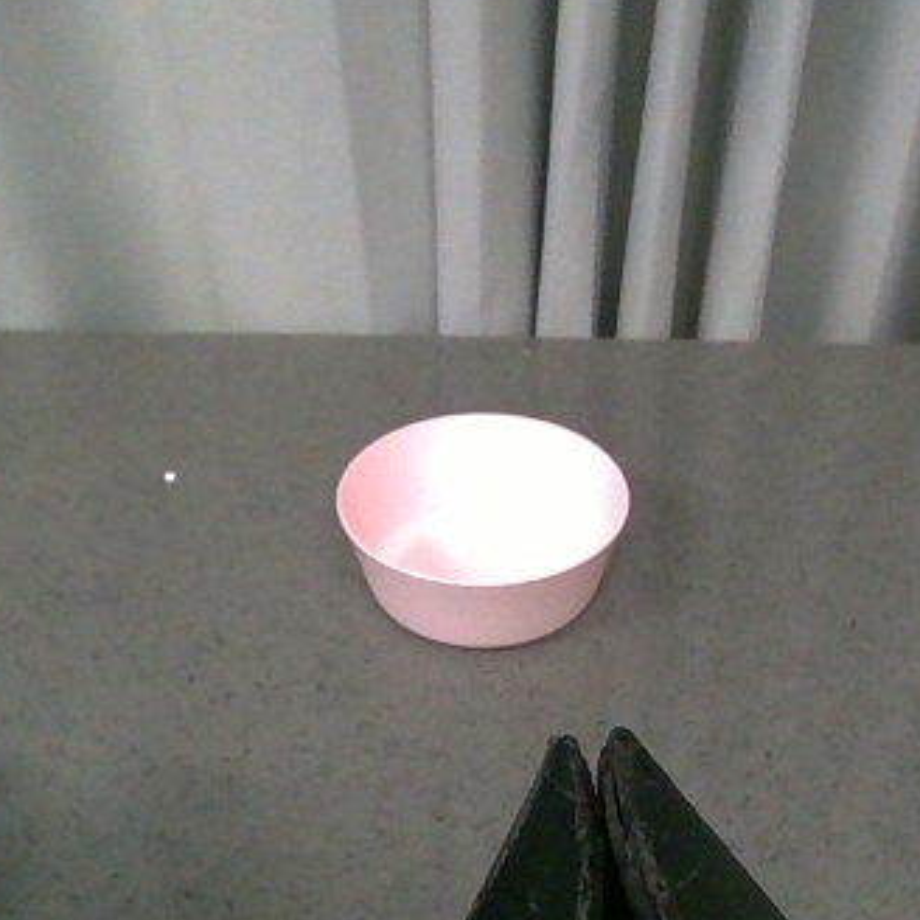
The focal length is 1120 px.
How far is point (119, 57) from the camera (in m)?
0.60
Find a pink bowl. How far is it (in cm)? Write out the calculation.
Location: (483, 520)
Edge pixels: (346, 531), (618, 531)
Size in pixels = 618 - 346 = 272 px
Physical size ≈ 11.3 cm
Distance = focal length * physical size / size in pixels = 1120 * 11.3 / 272 = 46.5 cm
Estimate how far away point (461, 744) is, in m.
0.41
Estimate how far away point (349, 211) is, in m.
0.64
